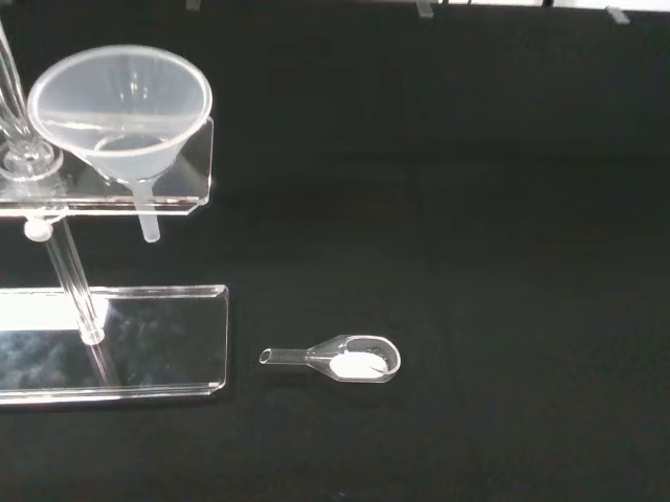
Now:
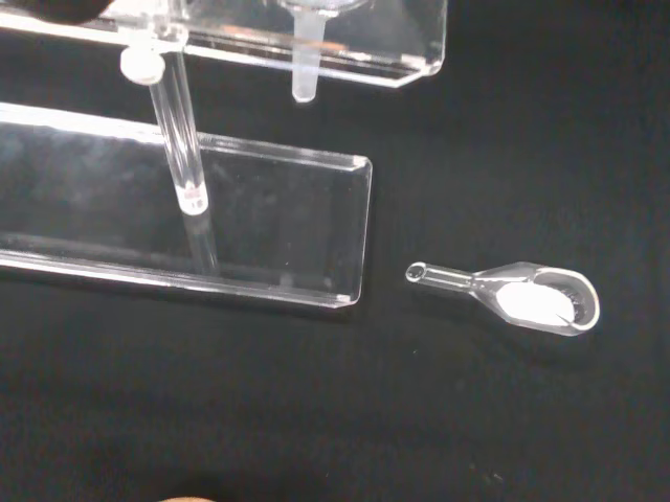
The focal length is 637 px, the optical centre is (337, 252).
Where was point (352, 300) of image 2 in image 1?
[220, 385]
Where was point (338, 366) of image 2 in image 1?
[215, 434]
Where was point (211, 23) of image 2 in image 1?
[79, 195]
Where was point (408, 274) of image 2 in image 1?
[260, 359]
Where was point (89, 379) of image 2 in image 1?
[19, 477]
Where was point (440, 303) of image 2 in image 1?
[288, 377]
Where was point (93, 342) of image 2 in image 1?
[20, 449]
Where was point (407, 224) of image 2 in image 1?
[259, 326]
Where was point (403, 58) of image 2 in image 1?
[188, 197]
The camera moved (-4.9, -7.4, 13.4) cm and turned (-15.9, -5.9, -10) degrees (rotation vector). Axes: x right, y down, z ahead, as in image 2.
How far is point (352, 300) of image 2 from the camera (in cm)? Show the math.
In image 1: (220, 385)
Lens distortion: small
Corrected for the turn = (220, 385) rotated by (15.9, 5.9, 10) degrees = (283, 190)
Parallax in y = 190 - 300 = -110 px
Pixels from centre = 190 - 252 = -62 px
Depth = (focal length * move down - pixels from centre * move ahead) / parallax = (637 * (-7.4) - (-62) * 13.4) / (-110) = (-4713.8 - (-830.8)) / (-110) = -3883 / (-110) = 35.3 cm
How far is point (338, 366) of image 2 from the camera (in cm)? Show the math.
In image 1: (215, 434)
Lens distortion: small
Corrected for the turn = (215, 434) rotated by (15.9, 5.9, 10) degrees = (272, 235)
Parallax in y = 235 - 366 = -131 px
Pixels from centre = 235 - 252 = -17 px
Depth = (focal length * move down - pixels from centre * move ahead) / parallax = (637 * (-7.4) - (-17) * 13.4) / (-131) = (-4713.8 - (-227.8)) / (-131) = -4486 / (-131) = 34.2 cm
